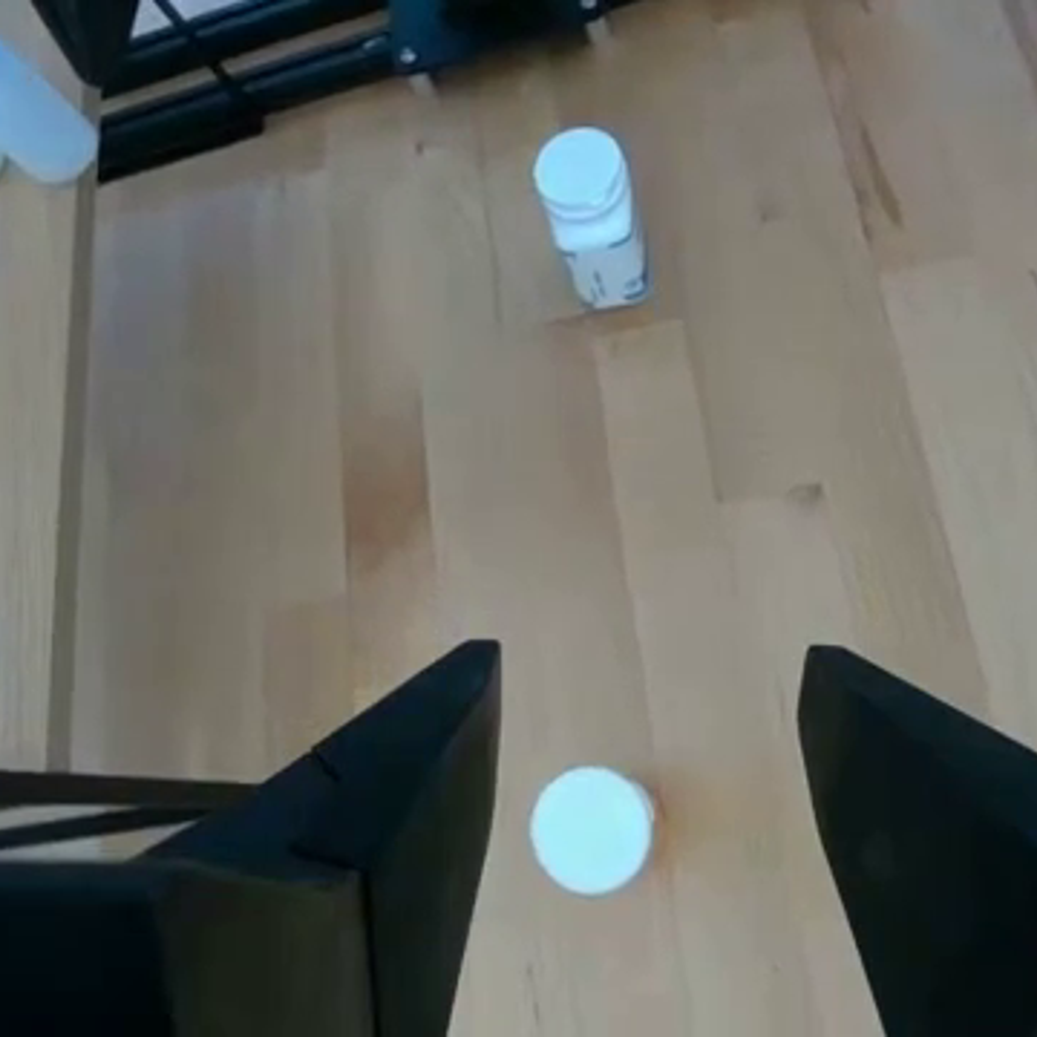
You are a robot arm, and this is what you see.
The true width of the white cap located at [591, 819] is 45 millimetres.
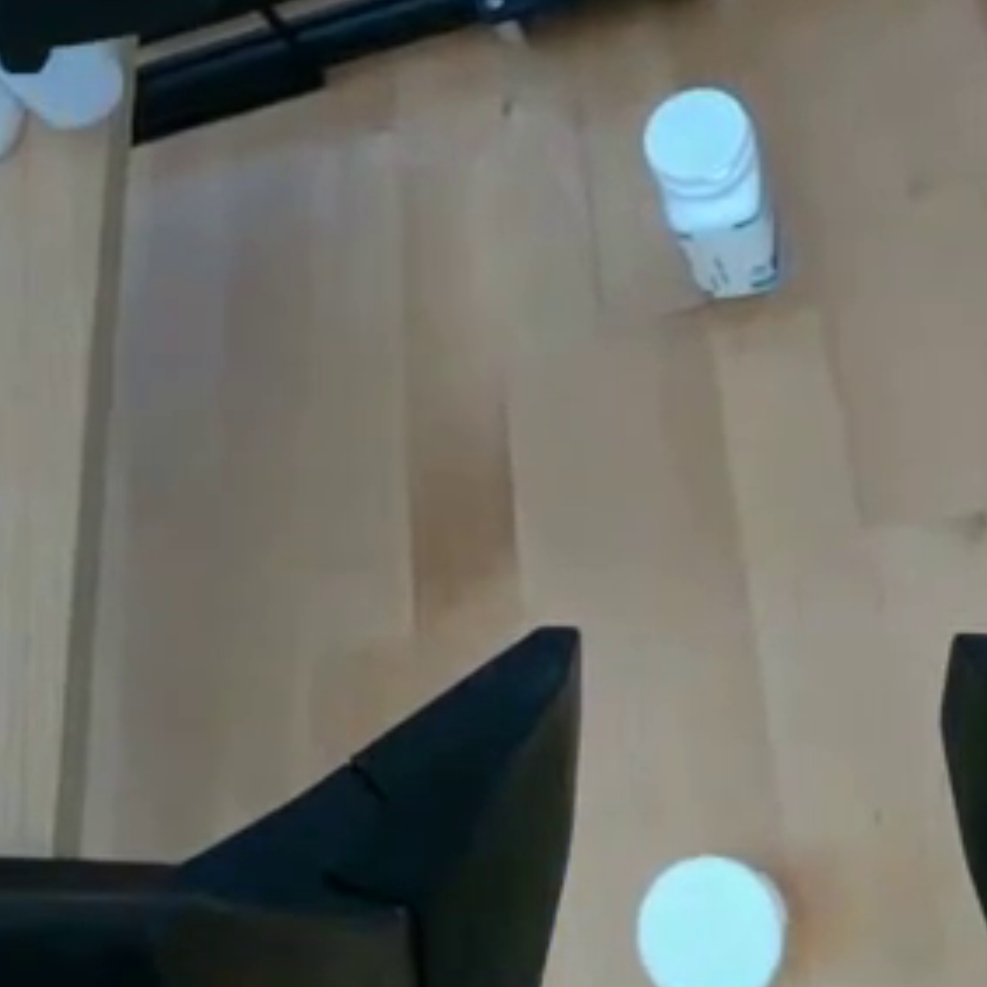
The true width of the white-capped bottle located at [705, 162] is 37 millimetres.
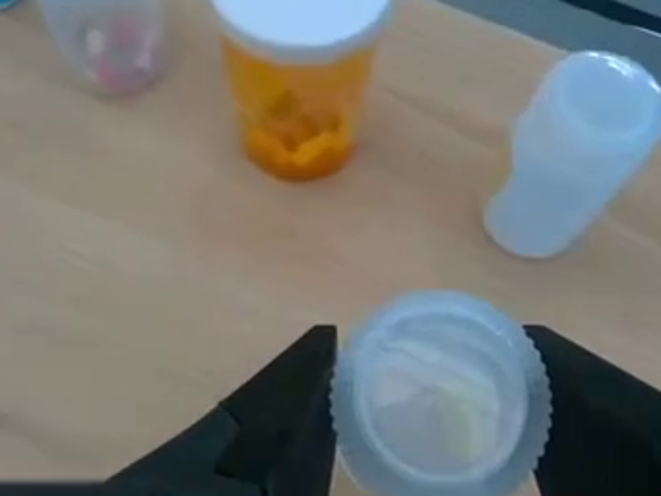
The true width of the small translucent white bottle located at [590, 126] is 33 millimetres.
